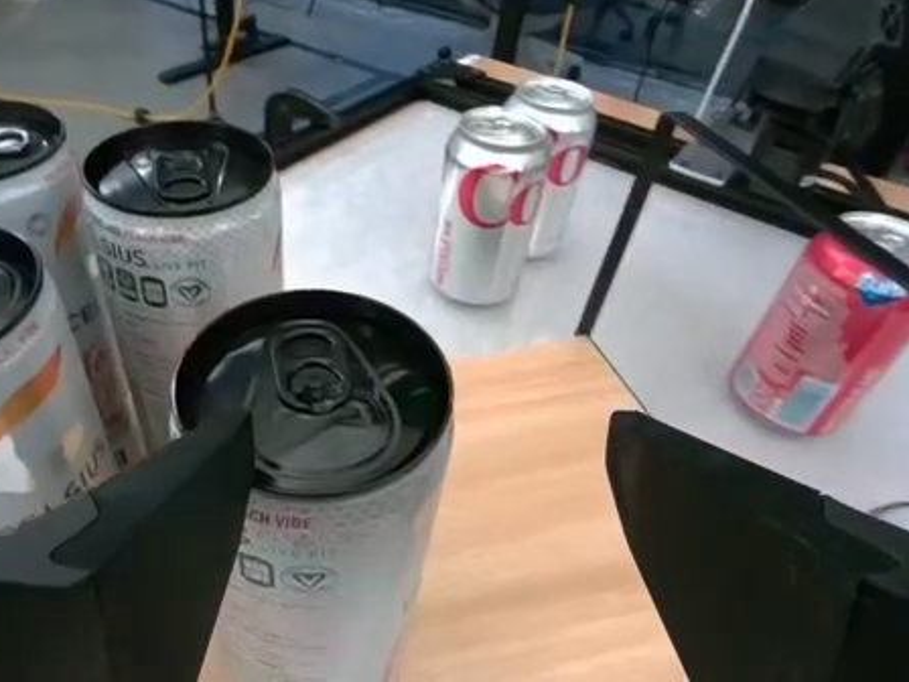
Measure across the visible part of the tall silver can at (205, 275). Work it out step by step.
Actual size ≈ 5.0 cm
Edge pixels: (107, 294), (281, 262)
Size in pixels = sqrt((281 - 107)^2 + (294 - 262)^2) = 177 px
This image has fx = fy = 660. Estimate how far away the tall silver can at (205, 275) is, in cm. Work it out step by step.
Distance from the camera = focal length * actual size / size in pixels = 660 * 5.0 / 177 = 18.6 cm
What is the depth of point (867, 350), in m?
0.336
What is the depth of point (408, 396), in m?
0.125
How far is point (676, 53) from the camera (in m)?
3.237
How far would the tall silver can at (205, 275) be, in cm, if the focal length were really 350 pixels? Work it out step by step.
Distance from the camera = focal length * actual size / size in pixels = 350 * 5.0 / 177 = 9.9 cm
